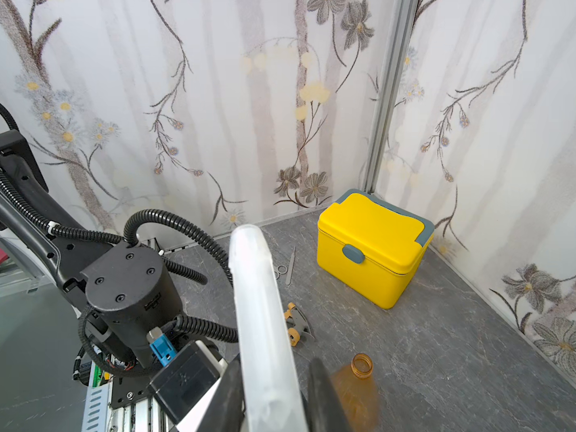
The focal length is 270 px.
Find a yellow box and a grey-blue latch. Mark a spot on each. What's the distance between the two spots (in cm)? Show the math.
Yellow box: pixel (373, 238), depth ≈ 56.2 cm
Grey-blue latch: pixel (354, 254), depth ≈ 57.3 cm
Difference in the image plane ≈ 4.9 cm
Depth difference = 57.3 - 56.2 = 1.1 cm
Straight-line distance = sqrt(difference in the image plane^2 + depth difference^2) = sqrt(4.9^2 + 1.1^2) = 5.0 cm
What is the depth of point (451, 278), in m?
0.667
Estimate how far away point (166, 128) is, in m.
0.650
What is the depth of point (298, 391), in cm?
8.0
